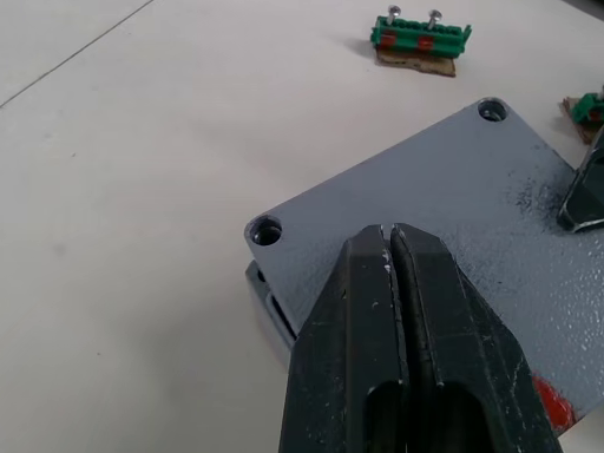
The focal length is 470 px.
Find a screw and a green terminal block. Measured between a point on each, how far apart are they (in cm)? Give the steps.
Screw: at (394, 10), depth ≈ 21.7 cm
Green terminal block: at (402, 35), depth ≈ 22.3 cm
Gap across the image ≈ 1.1 cm
Depth gap = 22.3 - 21.7 = 0.6 cm
Total distance = √(gap across the image² + depth gap²) = √(1.1² + 0.6²) = 1.3 cm
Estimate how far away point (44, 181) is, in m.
0.16
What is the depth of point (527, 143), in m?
0.12
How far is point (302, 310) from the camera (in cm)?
10.0
